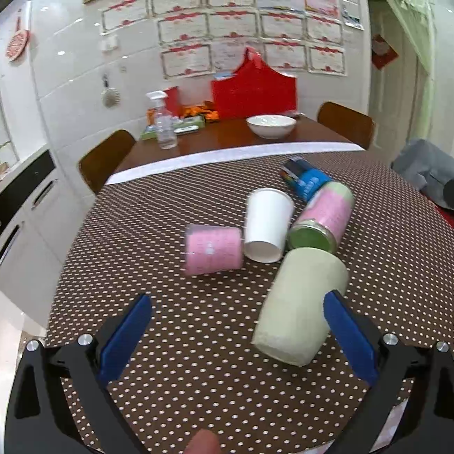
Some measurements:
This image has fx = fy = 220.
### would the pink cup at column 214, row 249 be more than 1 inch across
Yes.

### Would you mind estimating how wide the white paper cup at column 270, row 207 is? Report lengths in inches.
~2 inches.

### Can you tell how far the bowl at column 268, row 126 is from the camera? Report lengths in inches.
~25 inches.

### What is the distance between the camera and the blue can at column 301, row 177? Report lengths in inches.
~14 inches.

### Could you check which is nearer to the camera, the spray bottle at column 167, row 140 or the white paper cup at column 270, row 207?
The white paper cup.

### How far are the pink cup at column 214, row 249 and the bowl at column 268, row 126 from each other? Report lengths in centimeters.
~53 centimeters.

